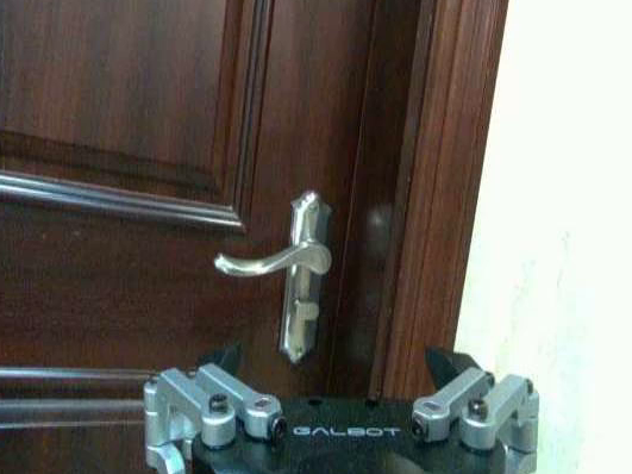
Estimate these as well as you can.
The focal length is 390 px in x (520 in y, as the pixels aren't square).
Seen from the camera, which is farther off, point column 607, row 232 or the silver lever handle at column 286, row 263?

The farther one is point column 607, row 232.

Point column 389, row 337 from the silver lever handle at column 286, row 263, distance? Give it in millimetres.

Close to 112mm.

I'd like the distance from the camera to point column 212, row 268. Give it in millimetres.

Roughly 404mm.

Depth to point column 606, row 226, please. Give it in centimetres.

44.3cm.

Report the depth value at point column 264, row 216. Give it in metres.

Somewhere near 0.414m.

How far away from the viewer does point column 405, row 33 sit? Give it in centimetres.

It's about 36.8cm away.

